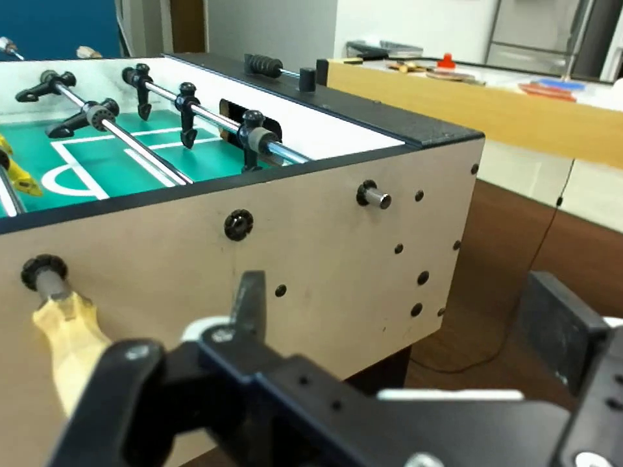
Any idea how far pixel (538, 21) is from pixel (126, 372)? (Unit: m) 3.424 m
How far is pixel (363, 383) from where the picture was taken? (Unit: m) 0.681 m
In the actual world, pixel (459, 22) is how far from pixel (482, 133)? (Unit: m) 2.886 m
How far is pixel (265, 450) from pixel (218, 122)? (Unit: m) 0.618 m
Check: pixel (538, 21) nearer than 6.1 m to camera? yep
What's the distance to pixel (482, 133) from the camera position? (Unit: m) 0.563 m
